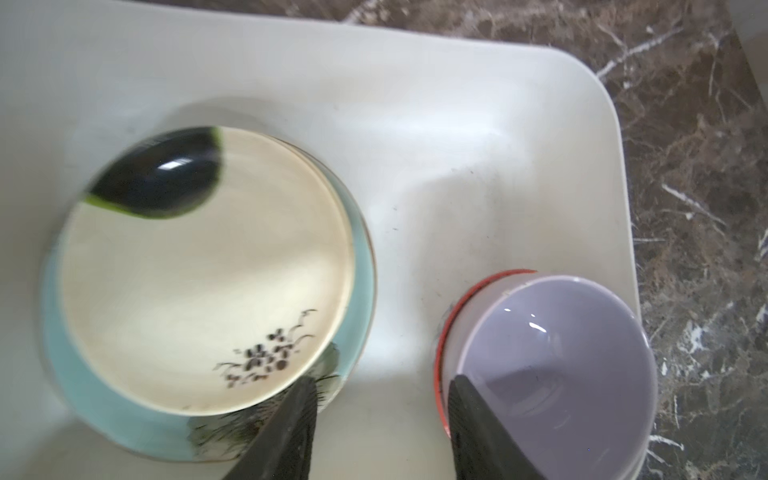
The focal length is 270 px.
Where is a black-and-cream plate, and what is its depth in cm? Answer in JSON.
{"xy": [208, 270], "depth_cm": 16.5}
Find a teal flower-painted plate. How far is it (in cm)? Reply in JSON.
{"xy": [79, 390], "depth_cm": 15.4}
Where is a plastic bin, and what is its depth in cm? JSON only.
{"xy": [415, 124], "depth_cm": 23.0}
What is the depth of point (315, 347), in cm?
16.2
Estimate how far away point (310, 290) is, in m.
0.172
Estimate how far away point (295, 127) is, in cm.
21.4
